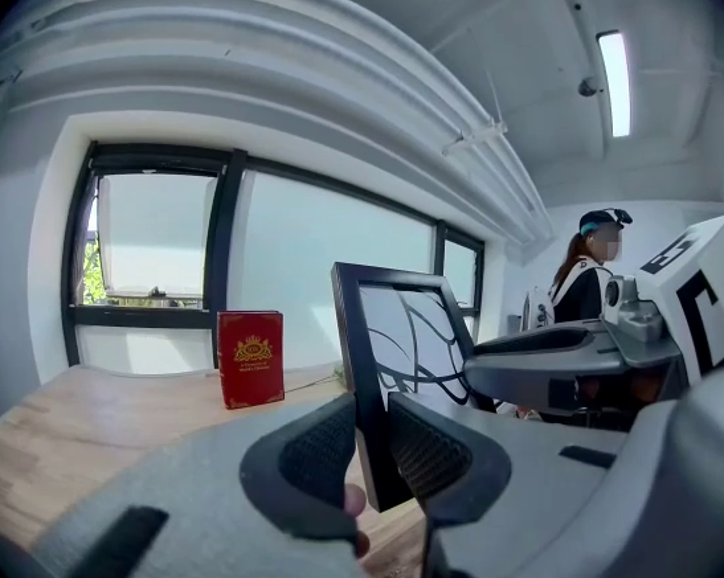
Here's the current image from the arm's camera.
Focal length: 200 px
Is the distance from the camera to the point at (320, 261) greater than the distance to the point at (371, 238)? Answer: no
Can you tell me which is farther away, the point at (352, 228) or the point at (322, 414)? Answer: the point at (352, 228)
Is the point at (497, 143) less than 2 feet away from where the picture was taken? Answer: no
At what distance from the camera does the point at (339, 118) appear? Answer: 2.9 feet
Distance of the point at (302, 324) from the lens? Answer: 4.0 feet
The point at (371, 238) to the point at (322, 414), how far? Answer: 4.8 feet
